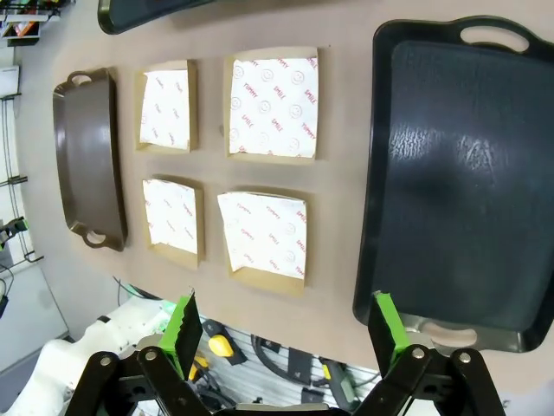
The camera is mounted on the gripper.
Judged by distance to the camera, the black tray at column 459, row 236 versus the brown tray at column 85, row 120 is closer.
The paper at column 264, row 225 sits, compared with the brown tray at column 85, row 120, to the right in the photo.
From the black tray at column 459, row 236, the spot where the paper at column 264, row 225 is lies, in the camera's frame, 24 centimeters left, 1 centimeter up and 12 centimeters forward.
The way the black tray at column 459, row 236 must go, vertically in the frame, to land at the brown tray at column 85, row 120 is up.
